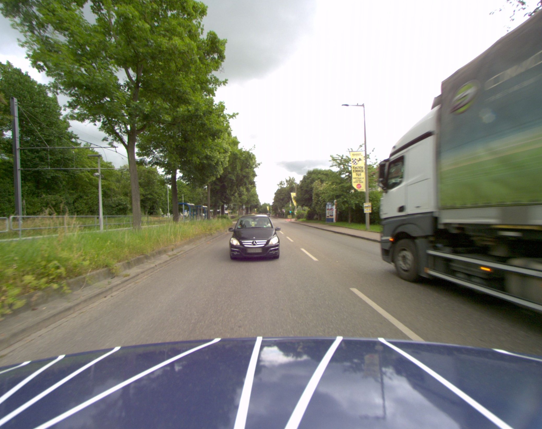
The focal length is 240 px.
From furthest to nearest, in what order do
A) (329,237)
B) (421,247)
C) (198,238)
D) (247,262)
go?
(329,237), (198,238), (247,262), (421,247)

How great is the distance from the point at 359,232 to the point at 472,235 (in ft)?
58.1

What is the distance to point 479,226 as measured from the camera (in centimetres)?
372

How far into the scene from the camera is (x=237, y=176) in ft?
93.2

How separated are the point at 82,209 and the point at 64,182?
171 inches

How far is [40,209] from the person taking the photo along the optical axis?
21.9 m

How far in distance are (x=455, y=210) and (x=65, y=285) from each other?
7.17 meters

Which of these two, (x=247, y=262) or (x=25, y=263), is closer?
(x=25, y=263)

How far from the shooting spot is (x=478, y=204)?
3.77 m

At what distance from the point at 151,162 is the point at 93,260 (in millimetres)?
9676

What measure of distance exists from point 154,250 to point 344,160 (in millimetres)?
24079

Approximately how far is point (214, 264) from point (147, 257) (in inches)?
85.6

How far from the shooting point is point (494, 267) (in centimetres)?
362

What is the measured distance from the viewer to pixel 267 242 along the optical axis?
8.33 meters

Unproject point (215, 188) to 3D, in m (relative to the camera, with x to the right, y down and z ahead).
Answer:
(-6.57, -3.03, 27.60)

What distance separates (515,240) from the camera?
3216 mm

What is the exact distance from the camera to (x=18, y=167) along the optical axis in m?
18.8

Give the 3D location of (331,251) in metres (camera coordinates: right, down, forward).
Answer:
(2.74, 1.68, 10.96)

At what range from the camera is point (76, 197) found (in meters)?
26.1

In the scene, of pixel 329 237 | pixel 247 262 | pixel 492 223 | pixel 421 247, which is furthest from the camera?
pixel 329 237

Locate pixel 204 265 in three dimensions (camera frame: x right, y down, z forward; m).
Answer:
(-2.33, 1.76, 8.08)

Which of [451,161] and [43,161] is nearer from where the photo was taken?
[451,161]

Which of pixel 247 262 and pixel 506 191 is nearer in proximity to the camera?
pixel 506 191
